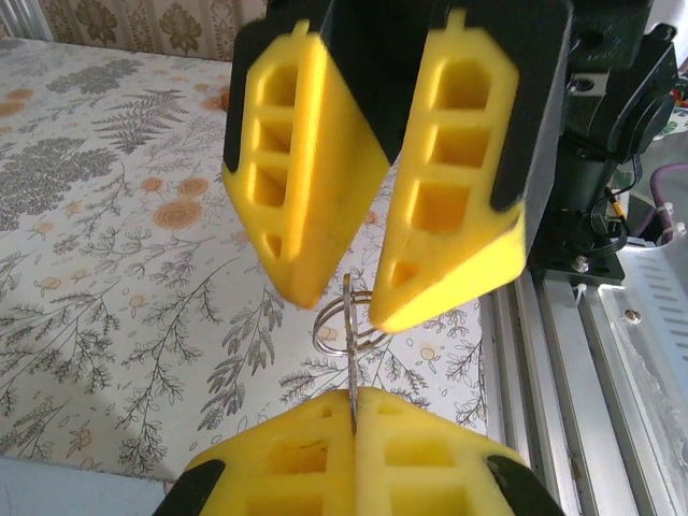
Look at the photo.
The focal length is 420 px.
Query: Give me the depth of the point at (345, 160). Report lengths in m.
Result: 0.112
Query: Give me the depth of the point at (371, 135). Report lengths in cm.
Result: 12.4
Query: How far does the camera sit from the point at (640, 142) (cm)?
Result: 29.0
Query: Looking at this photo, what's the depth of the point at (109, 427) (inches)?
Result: 9.0
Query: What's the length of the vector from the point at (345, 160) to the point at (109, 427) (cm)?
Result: 21.1
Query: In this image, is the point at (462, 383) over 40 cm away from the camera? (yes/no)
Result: No
